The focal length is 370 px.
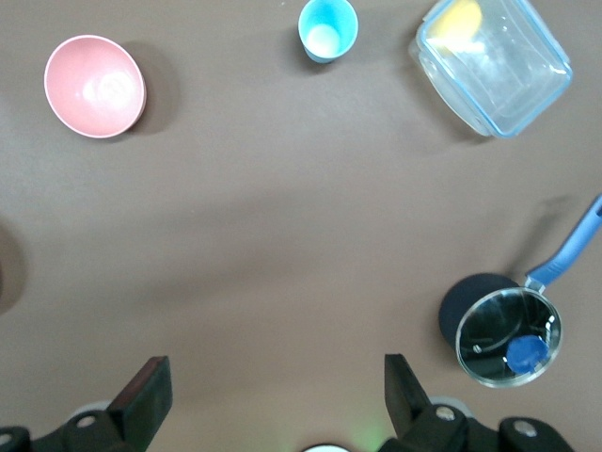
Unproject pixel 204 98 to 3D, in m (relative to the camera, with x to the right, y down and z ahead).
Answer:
(-0.152, -0.198, 0.557)

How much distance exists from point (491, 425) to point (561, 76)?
630 mm

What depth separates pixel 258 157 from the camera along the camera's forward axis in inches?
22.82

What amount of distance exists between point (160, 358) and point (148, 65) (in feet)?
1.728

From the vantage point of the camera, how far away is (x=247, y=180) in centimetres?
58.7

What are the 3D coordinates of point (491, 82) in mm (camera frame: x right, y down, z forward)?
(274, -211, 526)

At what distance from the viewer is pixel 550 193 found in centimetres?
60.5

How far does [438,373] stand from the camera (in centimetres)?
67.6

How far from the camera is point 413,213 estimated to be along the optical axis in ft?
1.992

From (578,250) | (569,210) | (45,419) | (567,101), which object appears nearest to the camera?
(578,250)

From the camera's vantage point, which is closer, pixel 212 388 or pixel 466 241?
pixel 466 241

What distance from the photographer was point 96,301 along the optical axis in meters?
0.624

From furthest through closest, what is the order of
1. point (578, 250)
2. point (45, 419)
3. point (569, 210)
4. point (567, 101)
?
point (45, 419), point (569, 210), point (567, 101), point (578, 250)

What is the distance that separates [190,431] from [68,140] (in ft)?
1.837

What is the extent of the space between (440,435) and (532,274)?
0.566m

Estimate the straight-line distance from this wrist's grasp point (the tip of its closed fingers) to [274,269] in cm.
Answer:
45.8

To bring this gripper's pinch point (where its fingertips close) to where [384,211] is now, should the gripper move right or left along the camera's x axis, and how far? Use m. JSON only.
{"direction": "right", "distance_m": 0.145}

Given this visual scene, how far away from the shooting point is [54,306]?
0.623m

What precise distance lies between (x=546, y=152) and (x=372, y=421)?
572 mm

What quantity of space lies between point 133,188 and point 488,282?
59.8 cm

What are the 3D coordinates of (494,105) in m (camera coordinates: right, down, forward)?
(0.282, -0.179, 0.533)

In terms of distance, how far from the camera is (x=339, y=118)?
1.869ft

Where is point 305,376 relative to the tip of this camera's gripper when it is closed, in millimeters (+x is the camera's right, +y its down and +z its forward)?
(14, 214, 504)

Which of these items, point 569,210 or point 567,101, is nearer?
point 567,101

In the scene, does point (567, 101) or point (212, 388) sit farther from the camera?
point (212, 388)

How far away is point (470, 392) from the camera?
687 millimetres

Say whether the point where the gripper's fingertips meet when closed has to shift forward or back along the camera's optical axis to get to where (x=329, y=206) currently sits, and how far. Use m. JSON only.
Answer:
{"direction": "forward", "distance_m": 0.436}
